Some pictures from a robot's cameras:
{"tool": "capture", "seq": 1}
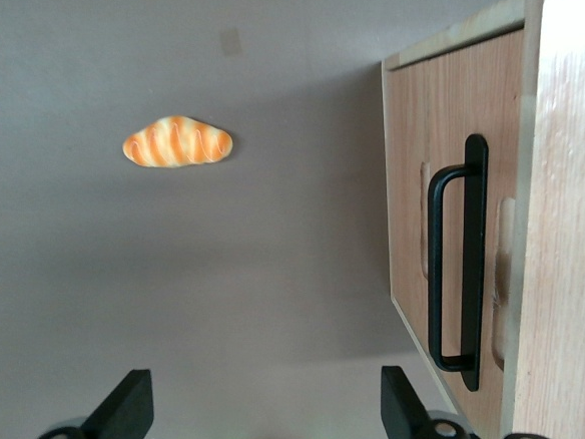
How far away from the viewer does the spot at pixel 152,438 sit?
It's roughly 65.0 centimeters from the lens.
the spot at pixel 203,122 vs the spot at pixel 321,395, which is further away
The spot at pixel 321,395 is the farther one.
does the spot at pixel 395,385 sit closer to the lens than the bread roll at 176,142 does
Yes
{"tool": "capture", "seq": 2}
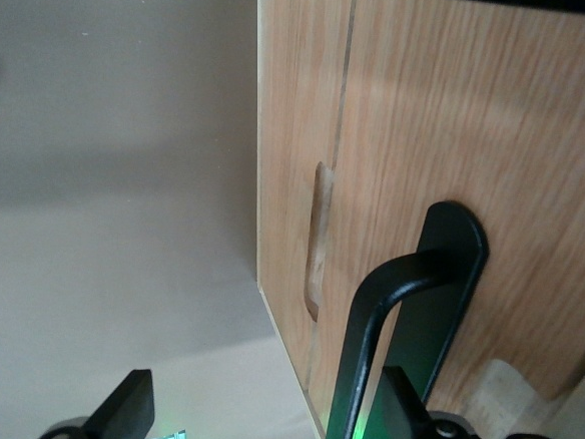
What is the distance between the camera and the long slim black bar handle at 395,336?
Roughly 17.3 centimeters from the viewpoint.
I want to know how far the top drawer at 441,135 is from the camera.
I'd say 13.5 centimeters.
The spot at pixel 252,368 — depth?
55.2 centimeters, roughly.
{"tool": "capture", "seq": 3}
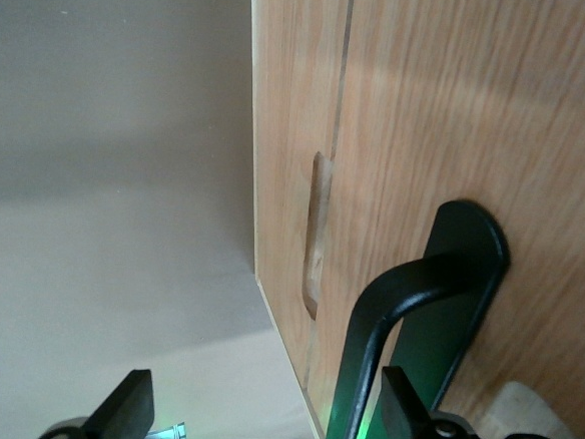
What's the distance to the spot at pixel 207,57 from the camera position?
31.0 centimeters or so.
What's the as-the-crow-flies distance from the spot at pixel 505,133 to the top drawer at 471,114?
About 1.3 centimeters, straight-line.
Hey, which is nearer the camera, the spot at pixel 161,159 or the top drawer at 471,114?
The top drawer at 471,114 is the nearer one.
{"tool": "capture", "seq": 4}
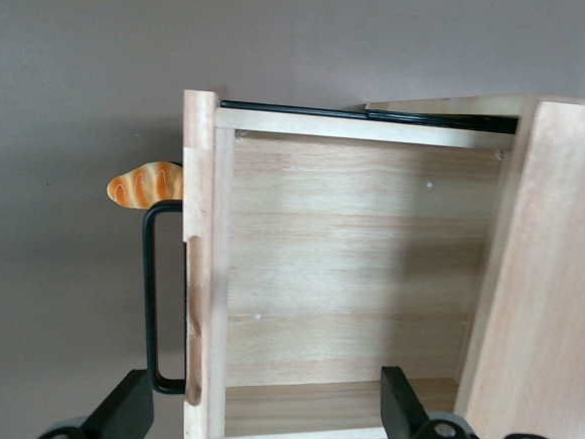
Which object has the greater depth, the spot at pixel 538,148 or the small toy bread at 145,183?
I'd go with the small toy bread at 145,183.
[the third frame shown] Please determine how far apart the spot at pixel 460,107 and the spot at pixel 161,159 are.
Somewhere around 28.2 centimeters.
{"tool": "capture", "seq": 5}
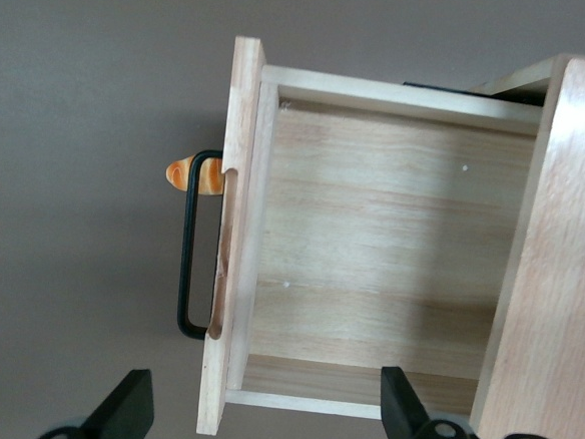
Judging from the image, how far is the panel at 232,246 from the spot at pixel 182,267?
Just about 7.3 centimeters.
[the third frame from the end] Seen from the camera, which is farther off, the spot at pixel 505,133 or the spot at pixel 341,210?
the spot at pixel 341,210
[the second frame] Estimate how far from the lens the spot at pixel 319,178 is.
Roughly 24.4 centimeters from the viewpoint.
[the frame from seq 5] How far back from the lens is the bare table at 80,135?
57.3 centimeters or so.
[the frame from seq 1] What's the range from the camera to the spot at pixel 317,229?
I'd estimate 55.3 centimeters.
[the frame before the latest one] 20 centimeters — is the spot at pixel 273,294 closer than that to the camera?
No
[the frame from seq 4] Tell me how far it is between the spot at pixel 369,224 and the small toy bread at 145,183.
Roughly 29.5 centimeters in a straight line.
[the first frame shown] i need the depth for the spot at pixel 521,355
Somewhere near 23.3 centimeters.
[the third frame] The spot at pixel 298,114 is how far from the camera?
I'd estimate 24.3 centimeters.
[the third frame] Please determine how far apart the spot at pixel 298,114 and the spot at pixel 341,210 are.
Around 7.5 centimeters.
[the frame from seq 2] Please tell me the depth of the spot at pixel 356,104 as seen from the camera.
18.8 centimeters.
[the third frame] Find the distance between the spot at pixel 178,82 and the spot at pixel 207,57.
The distance is about 3.0 centimeters.
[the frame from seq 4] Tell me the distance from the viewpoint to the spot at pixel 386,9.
Estimated at 52.5 centimeters.
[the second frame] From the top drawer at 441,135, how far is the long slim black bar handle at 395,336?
Roughly 9.0 centimeters.
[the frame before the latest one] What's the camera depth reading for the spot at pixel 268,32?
The camera is 50.9 centimeters from the spot at pixel 268,32.
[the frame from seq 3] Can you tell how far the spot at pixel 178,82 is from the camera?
The camera is 31.3 centimeters from the spot at pixel 178,82.
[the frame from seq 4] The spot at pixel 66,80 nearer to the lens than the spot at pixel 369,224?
No
